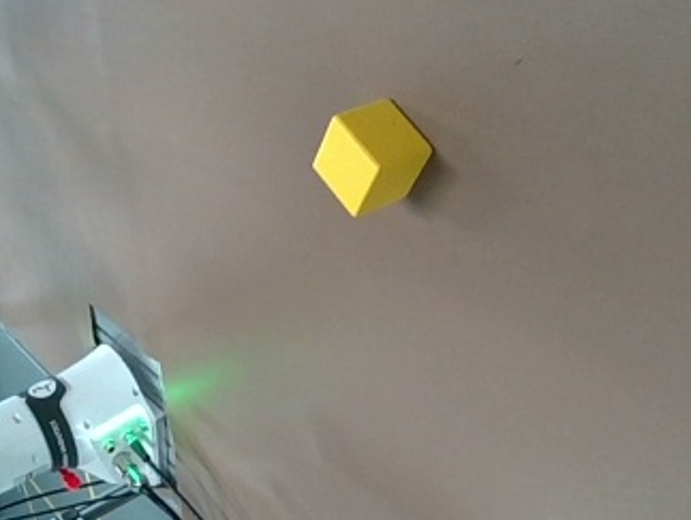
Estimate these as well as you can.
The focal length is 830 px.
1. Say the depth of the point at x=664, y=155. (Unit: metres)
Looks like 0.427 m.
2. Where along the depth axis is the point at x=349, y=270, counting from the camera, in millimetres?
Somewhere near 663 mm.
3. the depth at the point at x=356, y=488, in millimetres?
Estimated at 774 mm.
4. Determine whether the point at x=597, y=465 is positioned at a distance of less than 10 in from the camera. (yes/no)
No.
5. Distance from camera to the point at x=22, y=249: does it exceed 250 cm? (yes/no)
No.
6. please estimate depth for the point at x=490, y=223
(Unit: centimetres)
53.1 cm.
